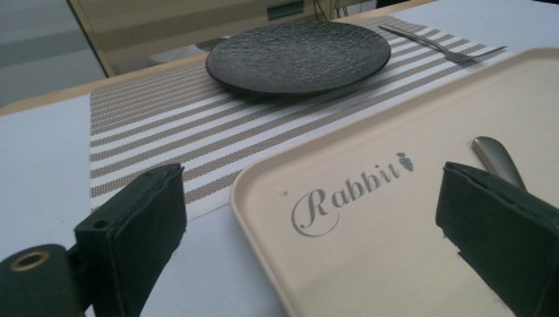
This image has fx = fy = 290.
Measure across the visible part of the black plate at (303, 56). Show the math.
Physical span ≈ 19.8 cm
Edges: (206, 63), (389, 52)
Span in the image = √((389 - 206)² + (63 - 52)²) = 183 px
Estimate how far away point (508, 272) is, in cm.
6.9
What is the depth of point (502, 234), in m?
0.070
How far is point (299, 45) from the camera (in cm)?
37.1
